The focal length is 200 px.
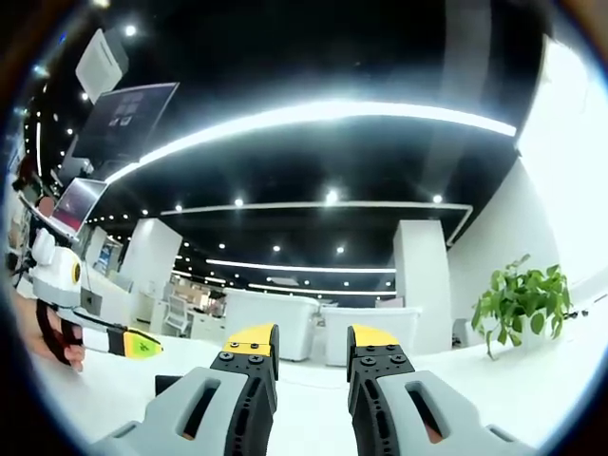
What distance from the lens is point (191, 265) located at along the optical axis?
5395 millimetres

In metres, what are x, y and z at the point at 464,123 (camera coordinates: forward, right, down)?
(1.365, 1.497, -1.063)

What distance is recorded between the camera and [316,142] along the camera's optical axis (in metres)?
2.457

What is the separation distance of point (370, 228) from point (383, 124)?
217.9cm

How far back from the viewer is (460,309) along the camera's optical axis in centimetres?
301.4

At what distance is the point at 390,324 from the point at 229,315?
27.22 inches

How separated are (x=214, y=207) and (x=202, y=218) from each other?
2.527 ft

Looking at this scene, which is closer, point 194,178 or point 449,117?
point 449,117

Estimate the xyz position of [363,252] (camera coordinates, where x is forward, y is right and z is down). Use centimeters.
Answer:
(464.2, 117.1, 54.2)

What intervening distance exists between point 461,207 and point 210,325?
452.0cm

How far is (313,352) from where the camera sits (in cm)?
80.3

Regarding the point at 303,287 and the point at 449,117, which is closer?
the point at 449,117

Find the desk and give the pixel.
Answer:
(304, 408)

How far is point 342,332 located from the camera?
2.263 feet

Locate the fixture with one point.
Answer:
(166, 384)

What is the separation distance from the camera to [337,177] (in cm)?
291.8

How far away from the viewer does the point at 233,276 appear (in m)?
5.338

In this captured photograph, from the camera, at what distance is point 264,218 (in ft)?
12.912

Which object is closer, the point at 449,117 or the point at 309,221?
the point at 449,117
